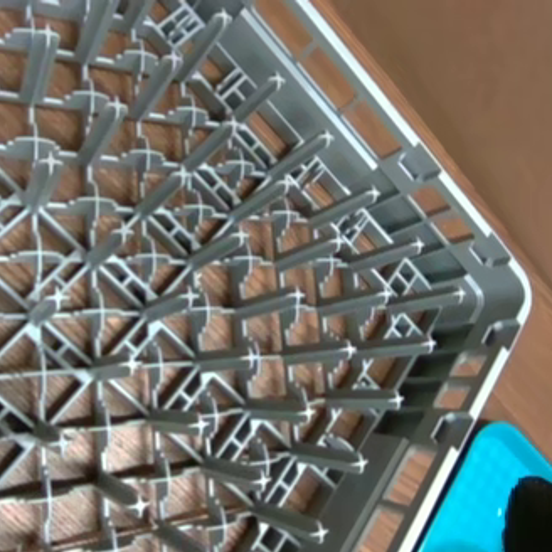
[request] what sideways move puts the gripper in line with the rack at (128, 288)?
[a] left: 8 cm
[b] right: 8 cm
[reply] a
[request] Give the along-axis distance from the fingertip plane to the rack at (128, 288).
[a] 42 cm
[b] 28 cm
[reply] b
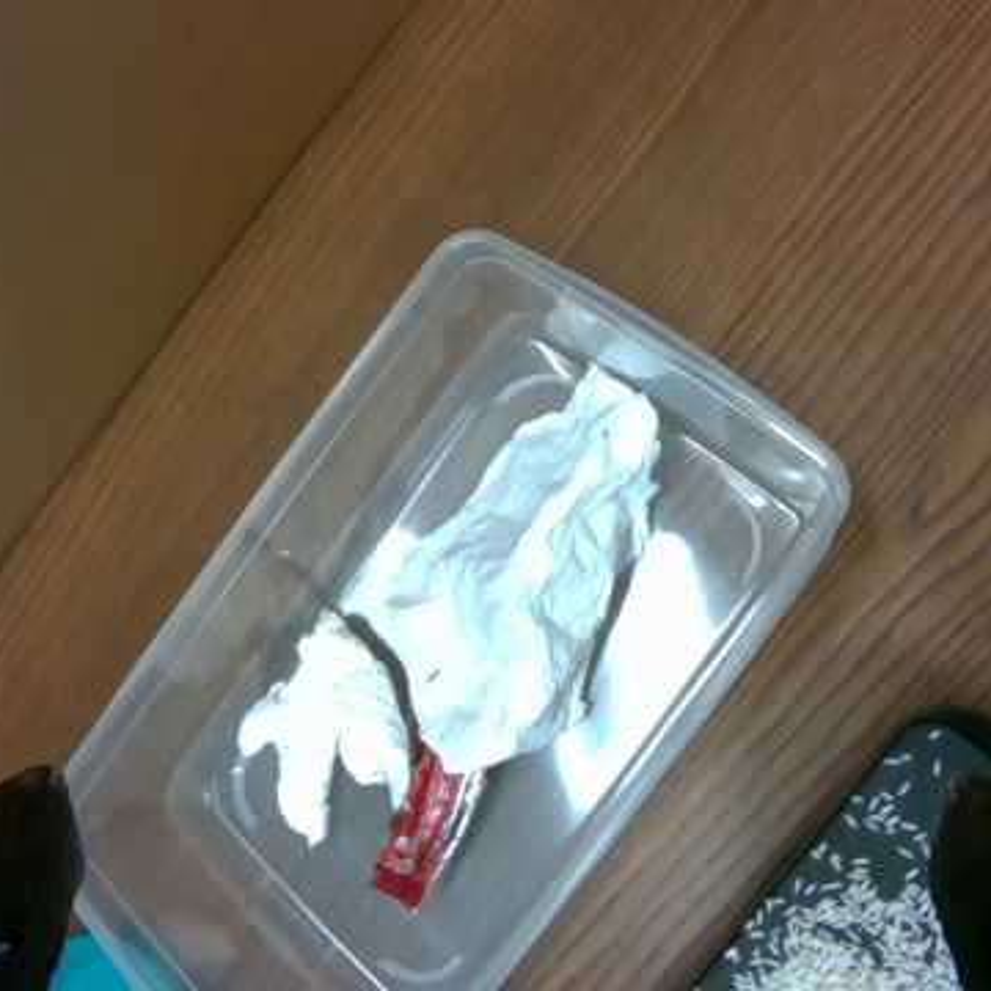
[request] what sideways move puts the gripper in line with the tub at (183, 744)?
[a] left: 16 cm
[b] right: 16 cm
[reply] a
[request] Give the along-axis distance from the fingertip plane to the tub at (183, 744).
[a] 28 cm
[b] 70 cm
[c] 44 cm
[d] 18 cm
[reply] a
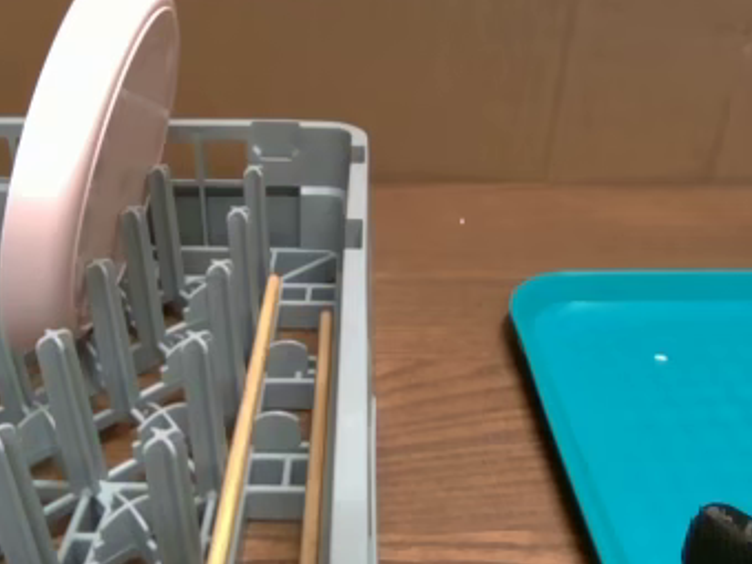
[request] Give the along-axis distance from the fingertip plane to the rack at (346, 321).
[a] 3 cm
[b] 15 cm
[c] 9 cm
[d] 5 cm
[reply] b
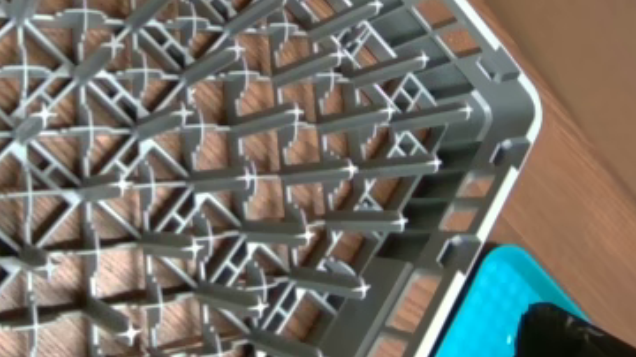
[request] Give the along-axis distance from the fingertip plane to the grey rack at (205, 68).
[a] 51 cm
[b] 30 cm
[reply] b
